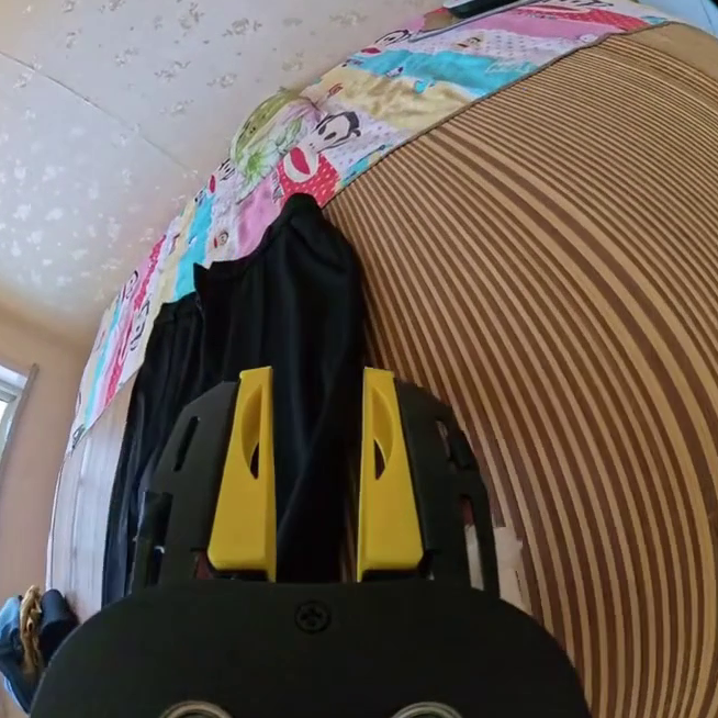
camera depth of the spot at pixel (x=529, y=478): 13.5cm
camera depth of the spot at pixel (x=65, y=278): 104.8cm
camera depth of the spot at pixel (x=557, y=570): 10.7cm
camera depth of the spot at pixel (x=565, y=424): 13.6cm
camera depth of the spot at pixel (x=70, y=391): 125.9cm
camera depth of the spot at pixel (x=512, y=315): 17.6cm
